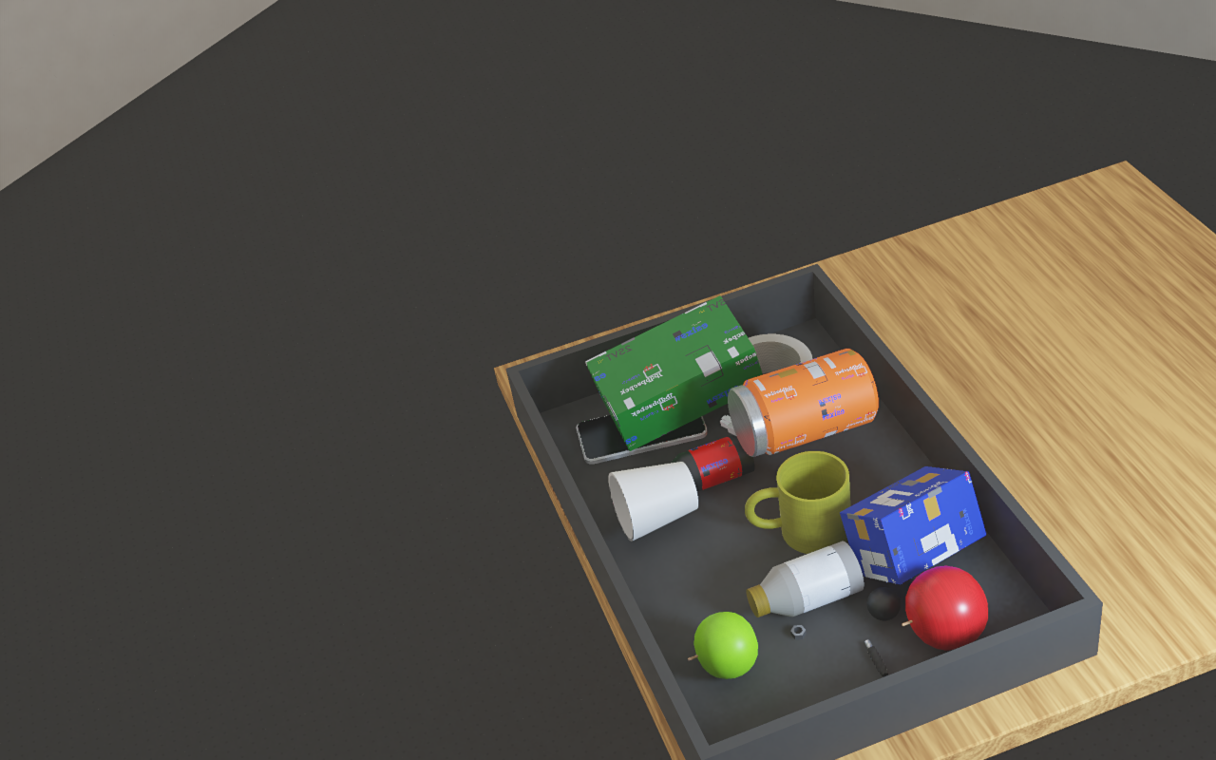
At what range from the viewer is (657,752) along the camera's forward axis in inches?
91.38

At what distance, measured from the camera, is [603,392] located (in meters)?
1.702

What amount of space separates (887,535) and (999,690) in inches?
6.95

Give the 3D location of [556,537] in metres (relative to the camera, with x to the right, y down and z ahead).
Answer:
(-0.091, 0.277, 2.694)

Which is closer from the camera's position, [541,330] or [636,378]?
[636,378]

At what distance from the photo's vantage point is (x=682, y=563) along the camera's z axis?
5.284 ft

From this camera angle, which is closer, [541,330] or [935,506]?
[935,506]

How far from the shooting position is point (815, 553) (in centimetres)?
152.9

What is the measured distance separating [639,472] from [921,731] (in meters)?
0.393

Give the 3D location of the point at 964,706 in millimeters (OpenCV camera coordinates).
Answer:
(333, 304, 1427)

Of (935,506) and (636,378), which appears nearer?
(935,506)

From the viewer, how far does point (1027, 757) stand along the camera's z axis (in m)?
2.225

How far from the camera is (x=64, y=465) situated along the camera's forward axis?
303.4 cm

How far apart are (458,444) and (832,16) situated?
1.736 metres

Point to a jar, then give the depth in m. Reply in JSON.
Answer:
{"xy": [803, 403], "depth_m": 1.601}

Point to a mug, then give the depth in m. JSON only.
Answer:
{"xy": [803, 515], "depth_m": 1.560}

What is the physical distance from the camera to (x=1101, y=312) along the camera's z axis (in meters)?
1.826

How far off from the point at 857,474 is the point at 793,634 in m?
0.238

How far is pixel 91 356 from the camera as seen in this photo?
3.296 metres
